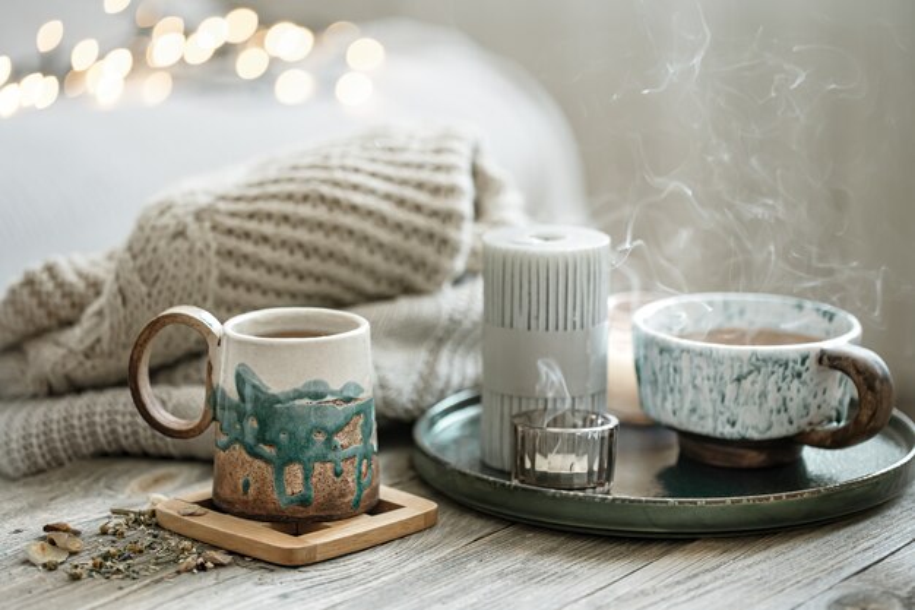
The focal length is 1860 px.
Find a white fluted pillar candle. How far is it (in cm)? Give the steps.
Position in the image: (540, 328)
Edges: (510, 468), (560, 226)
Apparent size = √((560 − 510)² + (468 − 226)²) = 247 px
Physical size ≈ 13.2 cm
Depth = focal length × physical size ÷ apparent size = 1860 × 13.2 ÷ 247 = 99.4 cm
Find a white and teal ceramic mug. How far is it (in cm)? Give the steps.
Position in the image: (759, 375)
Edges: (636, 357), (890, 398)
Apparent size = √((890 − 636)² + (398 − 357)²) = 257 px
Physical size ≈ 13.4 cm
Depth = focal length × physical size ÷ apparent size = 1860 × 13.4 ÷ 257 = 97.0 cm
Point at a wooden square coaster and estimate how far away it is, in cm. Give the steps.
Position in the image: (298, 536)
Edges: (164, 527), (433, 524)
Apparent size = √((433 − 164)² + (527 − 524)²) = 269 px
Physical size ≈ 13.2 cm
Depth = focal length × physical size ÷ apparent size = 1860 × 13.2 ÷ 269 = 91.3 cm
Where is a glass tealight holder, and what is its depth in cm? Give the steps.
Position in the image: (564, 449)
Edges: (515, 446), (616, 452)
Apparent size = √((616 − 515)² + (452 − 446)²) = 101 px
Physical size ≈ 5.1 cm
Depth = focal length × physical size ÷ apparent size = 1860 × 5.1 ÷ 101 = 93.9 cm
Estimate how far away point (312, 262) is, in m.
1.078
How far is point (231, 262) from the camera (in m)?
1.066
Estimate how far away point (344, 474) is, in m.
0.917
